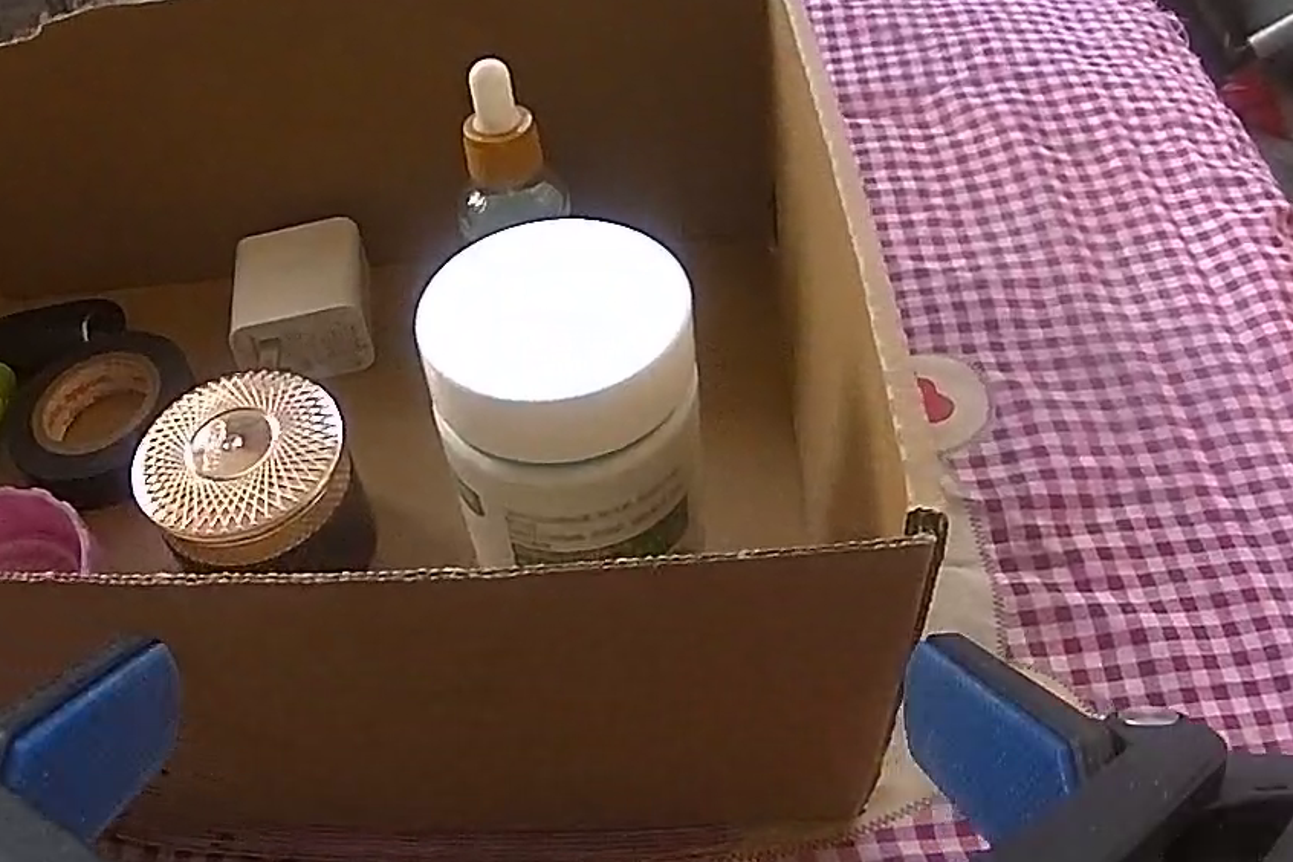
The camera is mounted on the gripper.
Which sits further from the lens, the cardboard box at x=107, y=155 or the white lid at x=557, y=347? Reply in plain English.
The cardboard box is the more distant one.

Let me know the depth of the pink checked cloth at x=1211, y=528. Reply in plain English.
Depth: 10.4 inches.

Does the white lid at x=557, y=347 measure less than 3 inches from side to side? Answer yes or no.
Yes

